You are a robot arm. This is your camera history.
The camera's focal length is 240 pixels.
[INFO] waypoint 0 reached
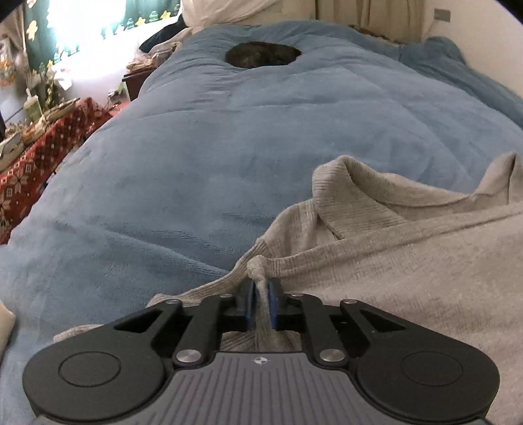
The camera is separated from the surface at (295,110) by 332 mm.
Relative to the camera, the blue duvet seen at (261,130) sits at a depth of 292 mm.
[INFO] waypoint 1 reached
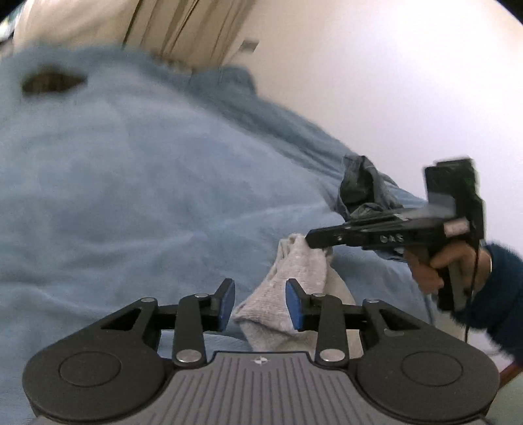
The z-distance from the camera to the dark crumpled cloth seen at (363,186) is 485 mm.
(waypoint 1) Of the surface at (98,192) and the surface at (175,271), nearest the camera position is the surface at (175,271).
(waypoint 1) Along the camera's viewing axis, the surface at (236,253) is 250 mm out.
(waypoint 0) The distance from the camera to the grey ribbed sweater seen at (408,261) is 139 mm.
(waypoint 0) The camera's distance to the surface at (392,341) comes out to 63 mm.
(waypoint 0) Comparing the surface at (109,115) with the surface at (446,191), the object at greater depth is the surface at (109,115).
